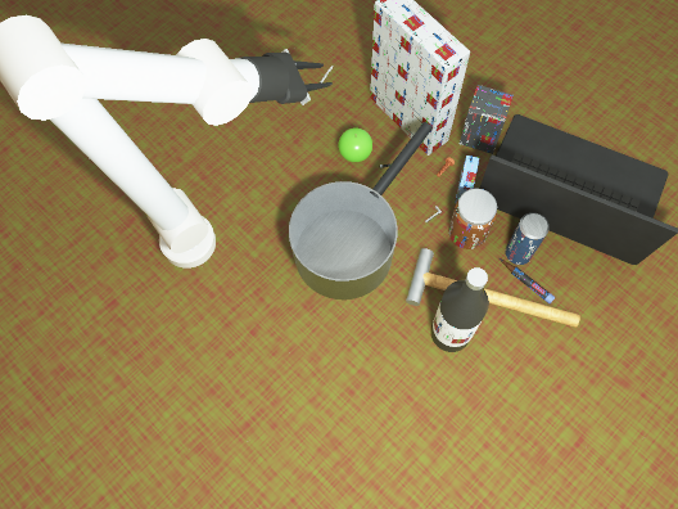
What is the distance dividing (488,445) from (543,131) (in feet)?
2.161

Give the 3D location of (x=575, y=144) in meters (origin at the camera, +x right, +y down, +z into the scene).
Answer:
(0.493, -0.229, 1.480)

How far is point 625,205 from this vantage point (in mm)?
1425

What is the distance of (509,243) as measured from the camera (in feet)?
4.482

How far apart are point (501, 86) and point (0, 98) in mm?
1108

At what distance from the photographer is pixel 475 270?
1069 millimetres

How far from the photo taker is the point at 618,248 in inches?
53.12

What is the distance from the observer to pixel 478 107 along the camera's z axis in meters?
1.386

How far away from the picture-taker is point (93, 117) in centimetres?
91.6

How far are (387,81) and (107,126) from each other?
654 millimetres

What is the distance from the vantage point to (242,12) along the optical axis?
5.377 ft

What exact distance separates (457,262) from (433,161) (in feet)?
0.758

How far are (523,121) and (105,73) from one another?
93.4cm

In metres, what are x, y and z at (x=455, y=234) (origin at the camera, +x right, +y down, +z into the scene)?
(0.225, -0.039, 1.375)

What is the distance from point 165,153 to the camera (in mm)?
1499

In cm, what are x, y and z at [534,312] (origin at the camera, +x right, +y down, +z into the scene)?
(36.7, 10.9, 133.6)

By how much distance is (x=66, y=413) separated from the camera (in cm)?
129.5

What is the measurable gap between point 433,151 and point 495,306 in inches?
13.94
